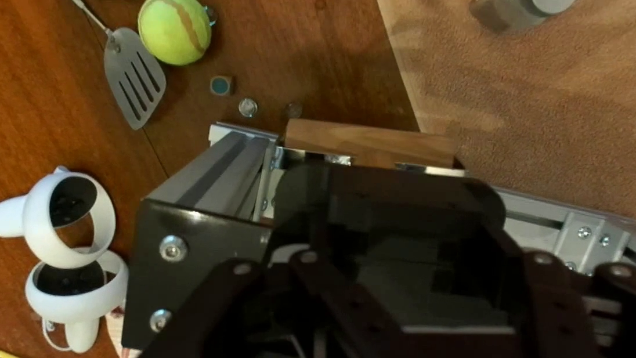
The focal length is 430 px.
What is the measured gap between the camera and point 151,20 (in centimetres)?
37.1

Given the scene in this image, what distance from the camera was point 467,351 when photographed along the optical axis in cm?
8.9

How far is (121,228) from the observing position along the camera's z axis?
1.581 feet

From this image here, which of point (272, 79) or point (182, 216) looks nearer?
point (182, 216)

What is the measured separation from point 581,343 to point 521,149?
416 mm

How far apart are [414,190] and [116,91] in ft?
1.222

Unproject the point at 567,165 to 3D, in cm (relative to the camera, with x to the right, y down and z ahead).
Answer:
(27.0, -1.4, 46.1)

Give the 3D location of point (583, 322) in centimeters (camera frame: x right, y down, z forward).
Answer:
(5.6, 3.0, 8.9)

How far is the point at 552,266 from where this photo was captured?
4.72 inches

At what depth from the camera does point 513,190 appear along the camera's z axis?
0.469 metres

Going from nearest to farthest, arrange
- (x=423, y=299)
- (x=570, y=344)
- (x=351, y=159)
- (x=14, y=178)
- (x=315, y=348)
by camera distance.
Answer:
1. (x=570, y=344)
2. (x=315, y=348)
3. (x=423, y=299)
4. (x=351, y=159)
5. (x=14, y=178)

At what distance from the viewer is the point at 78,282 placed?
446mm

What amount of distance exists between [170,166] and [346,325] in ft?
1.358

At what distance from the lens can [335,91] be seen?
1.459 feet

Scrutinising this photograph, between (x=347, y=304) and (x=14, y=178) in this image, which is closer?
(x=347, y=304)

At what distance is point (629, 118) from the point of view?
0.448 m

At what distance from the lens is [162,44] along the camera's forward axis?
378mm

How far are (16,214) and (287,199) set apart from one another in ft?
1.281

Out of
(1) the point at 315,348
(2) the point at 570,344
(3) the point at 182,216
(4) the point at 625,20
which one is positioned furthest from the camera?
(4) the point at 625,20

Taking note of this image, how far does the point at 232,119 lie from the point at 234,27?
91mm

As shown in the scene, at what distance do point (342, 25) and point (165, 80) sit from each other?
0.180 metres

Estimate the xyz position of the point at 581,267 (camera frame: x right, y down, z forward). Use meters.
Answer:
(0.274, 0.092, 0.441)

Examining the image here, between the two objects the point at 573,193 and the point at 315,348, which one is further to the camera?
the point at 573,193
